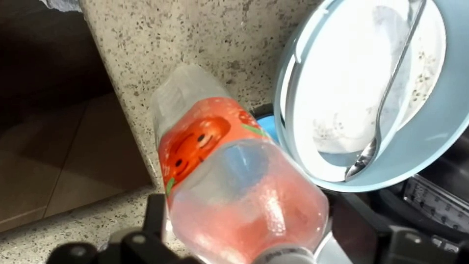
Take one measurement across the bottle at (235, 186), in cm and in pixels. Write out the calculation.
Actual size: about 7.5 cm
Edge pixels: (179, 239), (279, 147)
Size in the image = sqrt((279 - 179)^2 + (239 - 147)^2) = 136 px
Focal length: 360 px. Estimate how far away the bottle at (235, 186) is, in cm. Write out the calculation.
Depth = focal length * actual size / size in the image = 360 * 7.5 / 136 = 19.9 cm
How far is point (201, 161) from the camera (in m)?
0.207
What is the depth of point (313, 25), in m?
0.295
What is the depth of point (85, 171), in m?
0.647
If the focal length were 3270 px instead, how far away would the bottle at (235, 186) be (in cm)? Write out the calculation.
Depth = focal length * actual size / size in the image = 3270 * 7.5 / 136 = 180.3 cm
